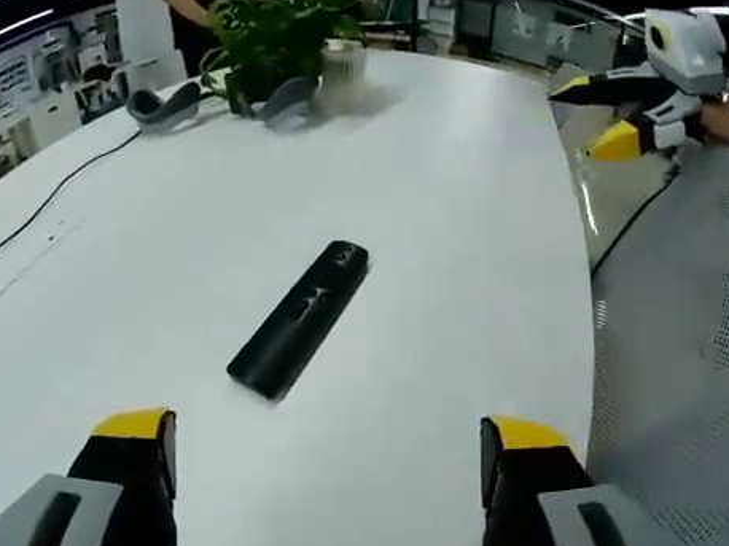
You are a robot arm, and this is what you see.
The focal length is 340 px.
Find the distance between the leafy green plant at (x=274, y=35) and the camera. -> 50.7 cm.
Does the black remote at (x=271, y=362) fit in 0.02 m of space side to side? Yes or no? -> No.
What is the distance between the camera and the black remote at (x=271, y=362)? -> 20.6 cm.
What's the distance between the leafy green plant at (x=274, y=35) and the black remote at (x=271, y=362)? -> 54.9 cm.
